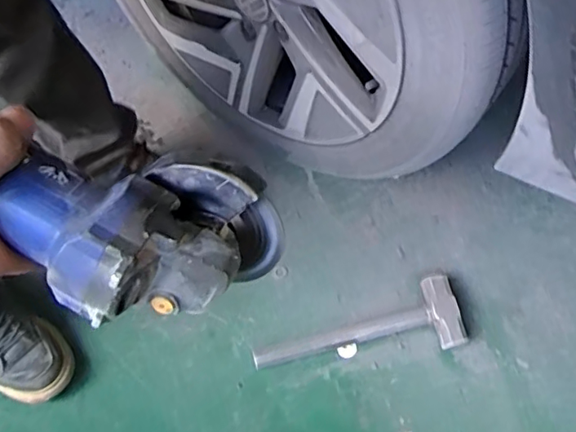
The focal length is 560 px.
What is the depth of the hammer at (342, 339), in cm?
84.8
